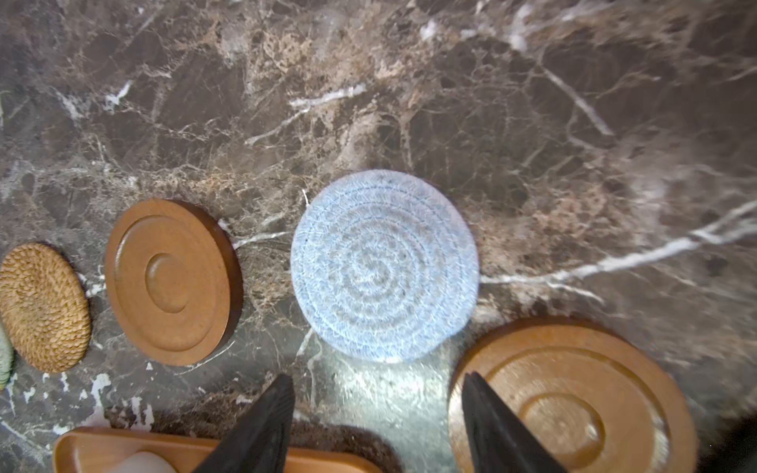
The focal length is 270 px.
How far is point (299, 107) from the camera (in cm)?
15.8
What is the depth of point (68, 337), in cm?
22.1
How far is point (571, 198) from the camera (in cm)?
13.0
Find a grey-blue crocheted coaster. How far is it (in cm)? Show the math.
Location: (385, 257)
Edge pixels: (327, 187), (438, 345)
Apparent size = sqrt((438 - 327)^2 + (345 - 187)^2) = 193 px
Real size: about 10.4 cm
Depth = focal length * real size / apparent size = 270 * 10.4 / 193 = 14.5 cm
